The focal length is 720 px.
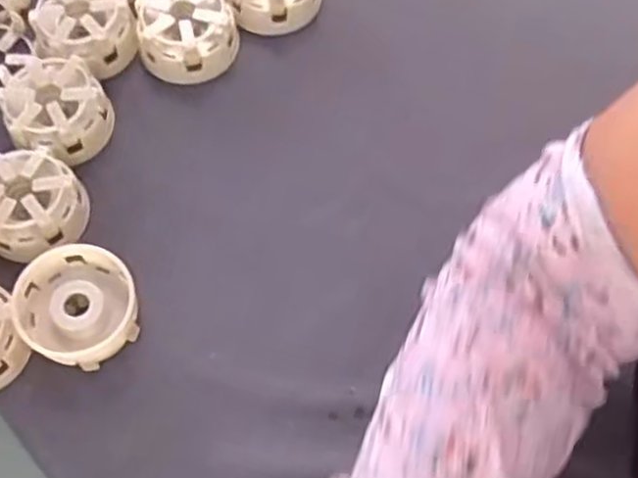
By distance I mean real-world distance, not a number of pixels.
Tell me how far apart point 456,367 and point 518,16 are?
1.090ft

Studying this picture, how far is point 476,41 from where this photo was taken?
1.727 feet

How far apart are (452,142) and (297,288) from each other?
14.3cm

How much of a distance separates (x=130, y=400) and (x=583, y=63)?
0.368 m

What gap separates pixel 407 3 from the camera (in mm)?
544

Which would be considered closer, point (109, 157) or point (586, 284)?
point (586, 284)

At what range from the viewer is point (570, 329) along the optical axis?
0.309 m

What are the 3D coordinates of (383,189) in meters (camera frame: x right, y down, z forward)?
(0.040, -0.030, 0.472)

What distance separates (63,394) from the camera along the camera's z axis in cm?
39.2

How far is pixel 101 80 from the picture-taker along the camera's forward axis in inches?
19.84

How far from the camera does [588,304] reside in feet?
0.984

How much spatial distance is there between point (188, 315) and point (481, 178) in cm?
20.2

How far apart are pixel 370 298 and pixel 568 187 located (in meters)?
0.154

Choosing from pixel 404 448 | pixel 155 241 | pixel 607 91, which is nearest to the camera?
pixel 404 448

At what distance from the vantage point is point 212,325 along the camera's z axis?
42.1cm

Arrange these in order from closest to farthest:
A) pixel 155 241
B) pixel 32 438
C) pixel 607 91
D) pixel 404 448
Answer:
pixel 404 448, pixel 32 438, pixel 155 241, pixel 607 91

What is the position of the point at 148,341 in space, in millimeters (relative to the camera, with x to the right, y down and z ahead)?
(-99, 60, 412)

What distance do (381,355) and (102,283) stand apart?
17.1 centimetres

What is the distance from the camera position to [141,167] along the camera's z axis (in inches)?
18.53

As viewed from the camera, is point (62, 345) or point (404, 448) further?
point (62, 345)

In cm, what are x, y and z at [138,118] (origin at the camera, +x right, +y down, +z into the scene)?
(-12.0, -7.9, 49.3)

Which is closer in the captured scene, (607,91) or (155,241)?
(155,241)

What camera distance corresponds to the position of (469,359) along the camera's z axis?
0.295m
